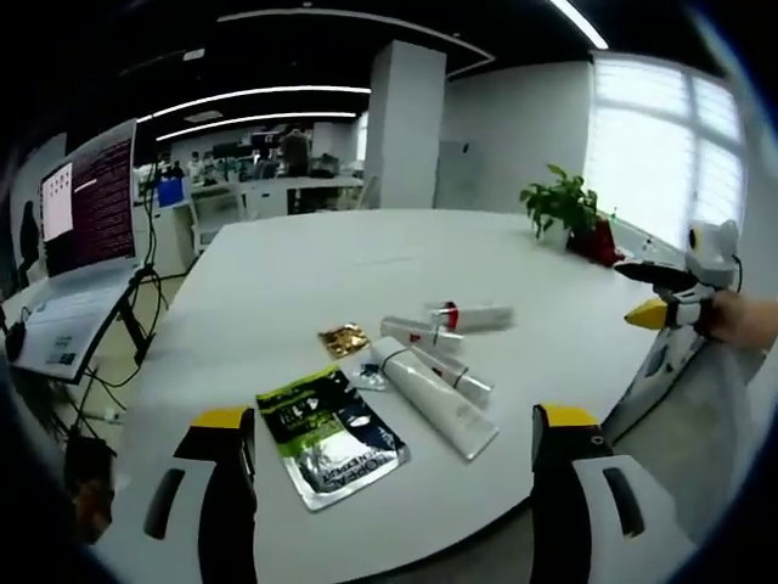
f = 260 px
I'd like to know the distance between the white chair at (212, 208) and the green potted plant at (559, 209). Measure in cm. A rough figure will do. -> 212
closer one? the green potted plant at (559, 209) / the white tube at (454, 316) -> white tube
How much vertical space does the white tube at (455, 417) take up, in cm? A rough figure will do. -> 3
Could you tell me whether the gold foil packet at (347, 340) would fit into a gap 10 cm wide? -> yes
